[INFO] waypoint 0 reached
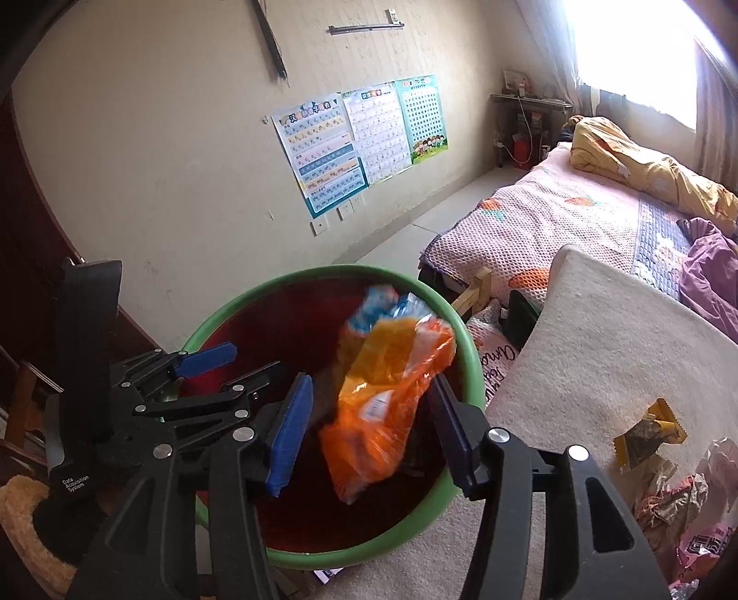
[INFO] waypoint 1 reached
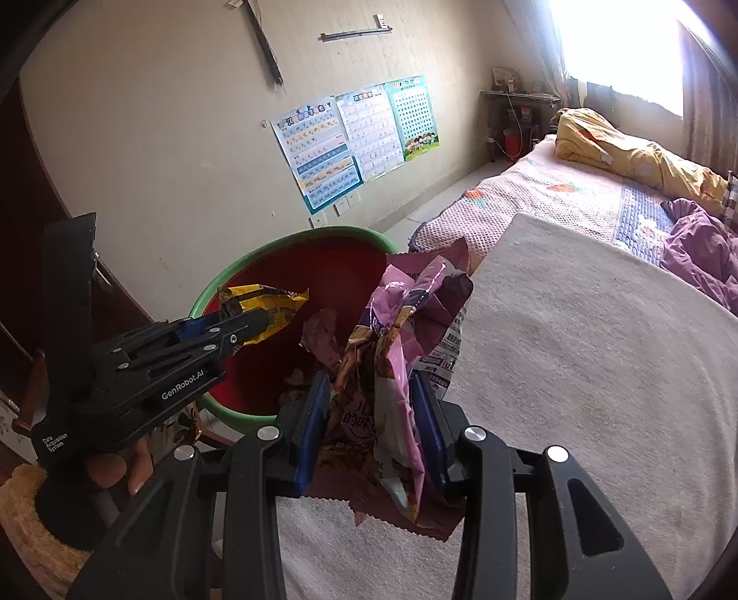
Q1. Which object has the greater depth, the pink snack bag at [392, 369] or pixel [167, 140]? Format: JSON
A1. {"answer": "pixel [167, 140]"}

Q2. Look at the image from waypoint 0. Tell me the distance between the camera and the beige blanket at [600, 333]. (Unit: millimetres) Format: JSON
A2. {"answer_mm": 196}

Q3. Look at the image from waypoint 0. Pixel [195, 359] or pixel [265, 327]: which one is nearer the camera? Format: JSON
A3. {"answer": "pixel [195, 359]"}

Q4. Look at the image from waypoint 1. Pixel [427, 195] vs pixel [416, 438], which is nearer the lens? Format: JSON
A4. {"answer": "pixel [416, 438]"}

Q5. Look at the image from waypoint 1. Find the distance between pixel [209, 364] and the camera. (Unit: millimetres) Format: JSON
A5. {"answer_mm": 116}

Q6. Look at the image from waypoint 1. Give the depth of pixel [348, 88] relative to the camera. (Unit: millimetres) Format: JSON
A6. {"answer_mm": 1192}

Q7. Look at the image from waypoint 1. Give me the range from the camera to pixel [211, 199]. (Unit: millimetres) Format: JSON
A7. {"answer_mm": 1073}

